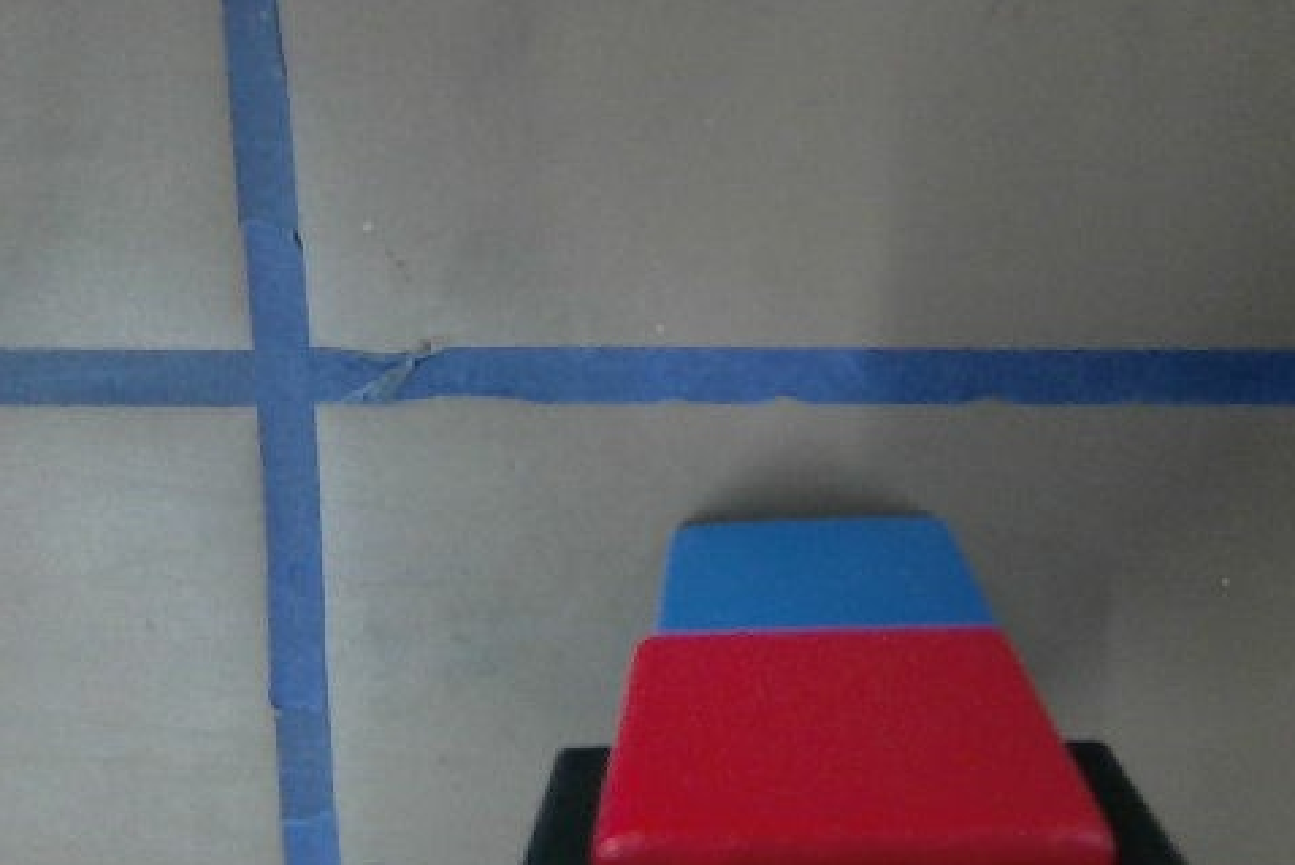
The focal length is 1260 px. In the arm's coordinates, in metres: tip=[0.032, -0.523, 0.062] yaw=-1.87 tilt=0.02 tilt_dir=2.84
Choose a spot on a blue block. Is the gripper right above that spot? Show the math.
Blue block: at (868, 573)
Where the gripper would land: (803, 630)
Error right in the image ≈ 0.009 m
Error up in the image ≈ 0.019 m
Image right, in the arm's axes = (cos(yaw), sin(yaw)) = (cos(-1.87), sin(-1.87)) = (-0.295, -0.956)
Image up, in the arm's axes = (-sin(yaw), cos(yaw)) = (0.956, -0.295)
Move = error right × image right + error up × image up = 0.009 × (-0.295, -0.956) + 0.019 × (0.956, -0.295) = (0.016, -0.014) m
Target = tip + move = (0.032, -0.523) + (0.016, -0.014) = (0.048, -0.537) m
Length of the move = √(0.016² + (-0.014)²) = 0.021 m
Lined up (within 0.02 m)? 0.021 ≥ 0.02, so no
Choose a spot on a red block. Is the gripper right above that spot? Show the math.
Red block: at (849, 820)
Where the gripper would land: (803, 630)
Error right in the image ≈ -0.001 m
Error up in the image ≈ 0.019 m (as if seen from straight overhead; perspective puts the point's pixel below the landing spot)
Image right, in the arm's axes = (cos(yaw), sin(yaw)) = (cos(-1.87), sin(-1.87)) = (-0.295, -0.956)
Image up, in the arm's axes = (-sin(yaw), cos(yaw)) = (0.956, -0.295)
Move = error right × image right + error up × image up = -0.001 × (-0.295, -0.956) + 0.019 × (0.956, -0.295) = (0.018, -0.005) m
Target = tip + move = (0.032, -0.523) + (0.018, -0.005) = (0.050, -0.528) m
Length of the move = √(0.018² + (-0.005)²) = 0.019 m
Lined up (within 0.02 m)? 0.019 < 0.02, so yes
